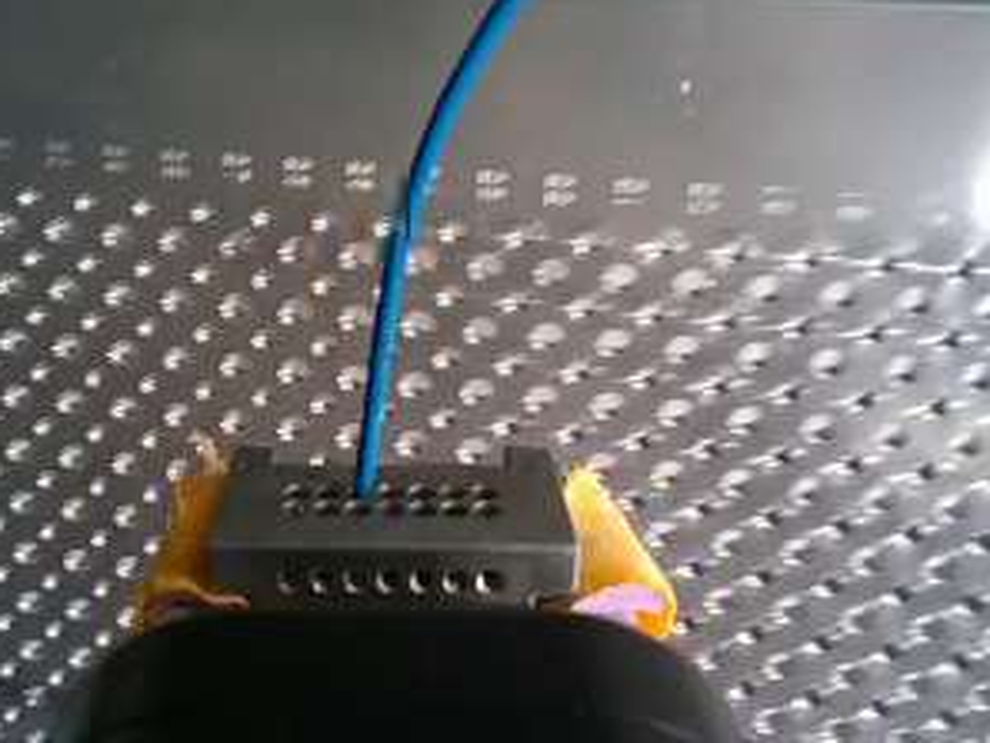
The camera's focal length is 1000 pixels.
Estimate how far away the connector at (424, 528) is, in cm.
11.4
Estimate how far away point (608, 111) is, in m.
0.285
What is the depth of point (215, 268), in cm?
32.3
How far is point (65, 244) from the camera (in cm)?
33.2
